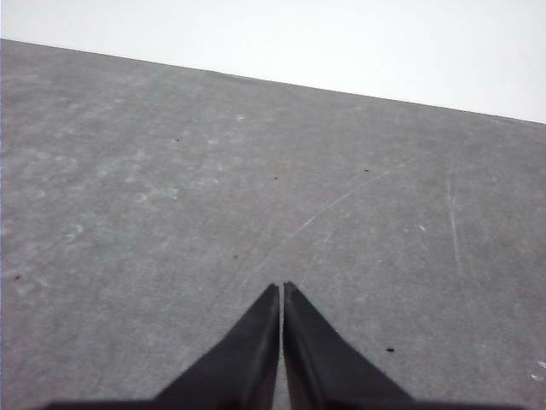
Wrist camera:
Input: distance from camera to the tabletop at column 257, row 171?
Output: Roughly 16.5 inches
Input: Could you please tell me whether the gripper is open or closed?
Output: Closed, or very nearly so
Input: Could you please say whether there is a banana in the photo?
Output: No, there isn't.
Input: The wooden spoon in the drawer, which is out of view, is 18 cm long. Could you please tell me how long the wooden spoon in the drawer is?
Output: 18 cm
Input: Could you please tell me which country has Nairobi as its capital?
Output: Kenya
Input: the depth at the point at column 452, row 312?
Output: Roughly 11.1 inches
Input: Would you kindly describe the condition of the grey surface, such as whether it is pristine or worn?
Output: The grey surface is worn, with scratches and small dark marks.
